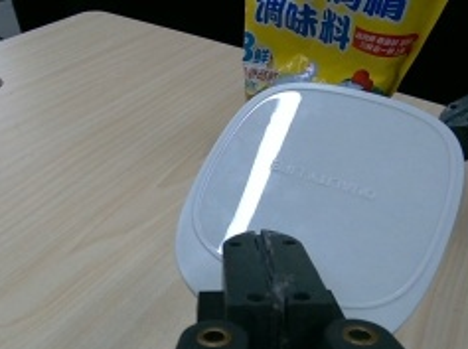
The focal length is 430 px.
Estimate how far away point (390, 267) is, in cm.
12.0
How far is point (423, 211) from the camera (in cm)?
12.8
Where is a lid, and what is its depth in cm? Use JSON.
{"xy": [334, 164], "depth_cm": 14.6}
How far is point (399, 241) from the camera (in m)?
0.124
